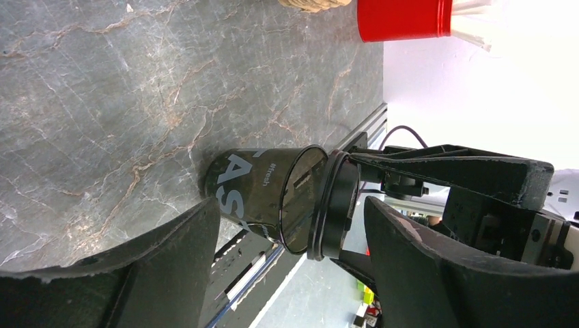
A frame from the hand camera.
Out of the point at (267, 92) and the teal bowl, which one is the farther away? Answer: teal bowl not visible
